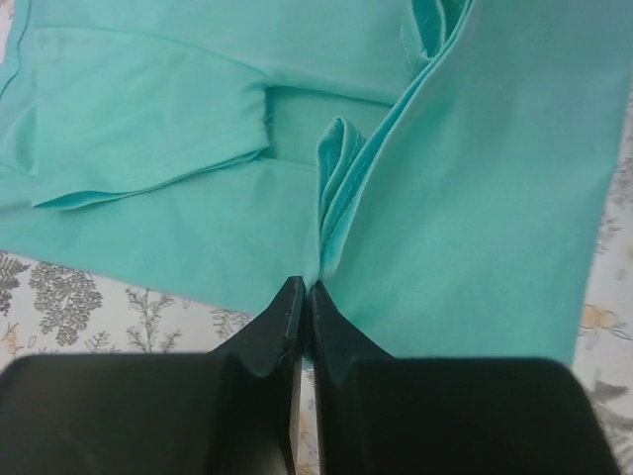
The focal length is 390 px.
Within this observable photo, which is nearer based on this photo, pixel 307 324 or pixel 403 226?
pixel 307 324

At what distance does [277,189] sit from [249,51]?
0.092 m

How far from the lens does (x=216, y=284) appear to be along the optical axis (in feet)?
0.806

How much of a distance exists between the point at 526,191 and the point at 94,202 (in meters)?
0.264

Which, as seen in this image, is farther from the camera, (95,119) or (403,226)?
(95,119)

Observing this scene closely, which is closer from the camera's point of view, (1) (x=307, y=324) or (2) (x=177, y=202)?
(1) (x=307, y=324)

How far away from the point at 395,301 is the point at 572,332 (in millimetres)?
99

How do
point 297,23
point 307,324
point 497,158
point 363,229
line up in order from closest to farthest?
point 307,324, point 363,229, point 497,158, point 297,23

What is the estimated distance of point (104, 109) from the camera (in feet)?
0.872

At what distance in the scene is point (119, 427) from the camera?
3.0 cm

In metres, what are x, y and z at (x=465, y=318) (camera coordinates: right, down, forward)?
(0.082, 0.040, 0.203)

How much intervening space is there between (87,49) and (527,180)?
0.982 feet

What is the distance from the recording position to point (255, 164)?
0.801 feet

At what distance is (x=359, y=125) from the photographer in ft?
0.768

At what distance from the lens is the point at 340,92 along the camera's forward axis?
0.774ft

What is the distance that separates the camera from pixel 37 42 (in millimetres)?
279

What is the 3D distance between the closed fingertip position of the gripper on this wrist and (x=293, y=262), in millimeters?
89

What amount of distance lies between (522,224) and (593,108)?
7.4 cm

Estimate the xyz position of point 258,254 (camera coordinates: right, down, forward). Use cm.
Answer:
(-3.1, 0.9, 24.2)

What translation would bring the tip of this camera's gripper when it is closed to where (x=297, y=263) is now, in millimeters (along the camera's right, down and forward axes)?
(-6, -4, 88)

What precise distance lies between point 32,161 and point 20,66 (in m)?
0.073

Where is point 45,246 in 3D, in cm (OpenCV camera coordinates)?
(-18.4, 0.4, 26.8)

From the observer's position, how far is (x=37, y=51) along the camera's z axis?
0.915 ft

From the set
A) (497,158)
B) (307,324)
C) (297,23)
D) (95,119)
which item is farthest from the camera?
(95,119)

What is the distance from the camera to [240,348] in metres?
0.082

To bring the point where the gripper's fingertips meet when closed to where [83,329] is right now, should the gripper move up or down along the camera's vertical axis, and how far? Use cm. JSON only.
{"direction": "down", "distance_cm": 4.2}

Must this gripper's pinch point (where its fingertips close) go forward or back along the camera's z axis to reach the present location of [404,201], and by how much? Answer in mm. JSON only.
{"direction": "forward", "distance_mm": 46}
